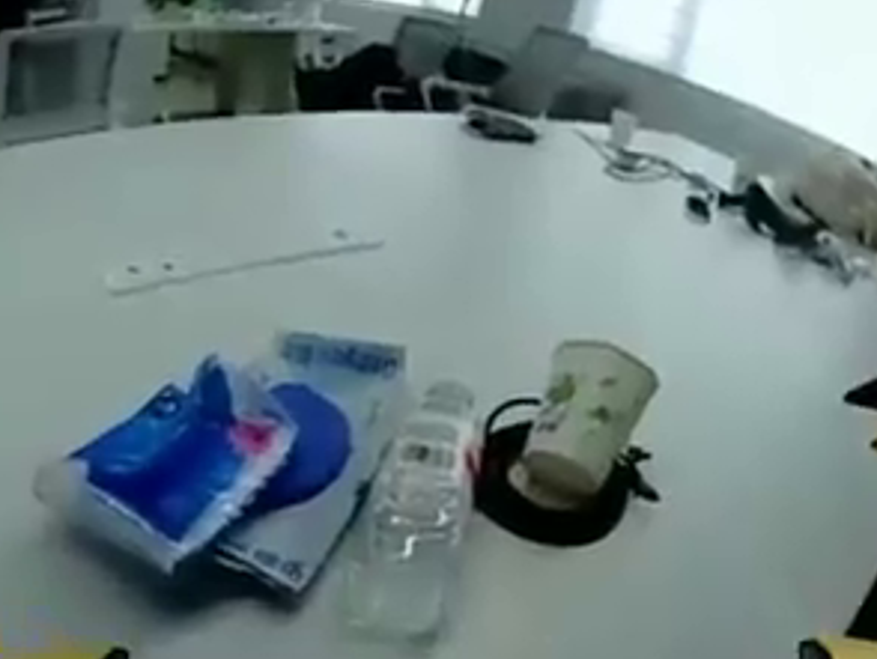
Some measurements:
Would rotating the camera to the right push the blue-and-white package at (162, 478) further from the centre of view?
yes
If the blue-and-white package is tapped gently on its right side as the camera sees it, so it shifts a bit, are the paper cup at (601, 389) and the blue-and-white package closer together or further apart afterwards?
further apart
Stitching this image onto the left end of a panorama, would the paper cup sit nearer the stitch line than the far edge?
yes
